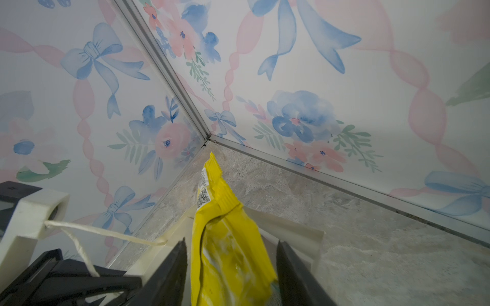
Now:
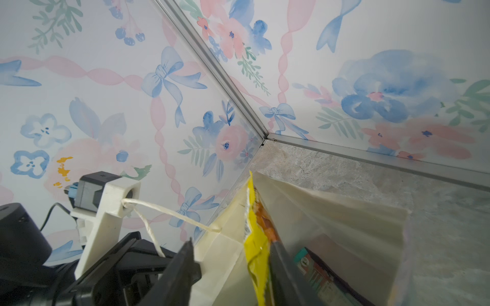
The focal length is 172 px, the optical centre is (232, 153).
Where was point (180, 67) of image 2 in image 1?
[117, 50]
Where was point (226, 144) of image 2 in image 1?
[167, 142]
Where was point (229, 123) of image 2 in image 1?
[172, 120]
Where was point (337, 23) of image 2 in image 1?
[274, 59]
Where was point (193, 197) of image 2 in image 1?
[124, 197]
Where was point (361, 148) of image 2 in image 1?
[283, 157]
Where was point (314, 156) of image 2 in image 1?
[249, 161]
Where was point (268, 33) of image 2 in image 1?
[218, 47]
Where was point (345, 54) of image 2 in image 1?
[278, 84]
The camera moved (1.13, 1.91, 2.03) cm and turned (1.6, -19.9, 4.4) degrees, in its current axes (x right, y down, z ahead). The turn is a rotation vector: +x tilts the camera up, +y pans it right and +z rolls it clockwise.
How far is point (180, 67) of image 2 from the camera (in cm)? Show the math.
Same point in image 1: (117, 50)
Lens distortion: small, but non-square pixels can throw off triangulation
Estimated depth ≈ 50.8 cm
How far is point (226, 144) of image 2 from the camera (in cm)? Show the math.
Same point in image 1: (167, 142)
Lens distortion: small
Corrected for the turn = (167, 142) rotated by (-1.6, 19.9, -4.4) degrees = (229, 150)
Disparity in y = 150 − 144 = 6 px, too small to triangulate
Estimated depth ≈ 64.0 cm
